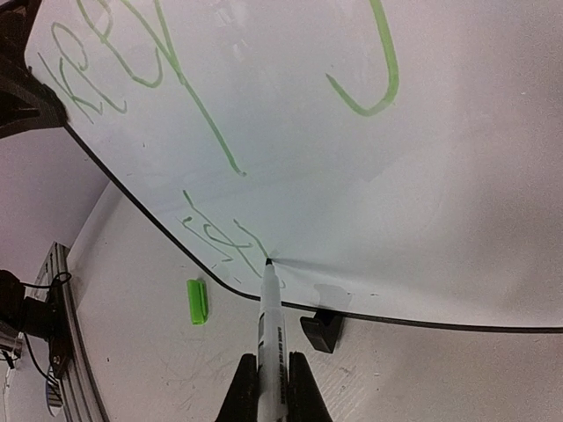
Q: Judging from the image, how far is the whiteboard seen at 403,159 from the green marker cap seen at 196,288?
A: 228 mm
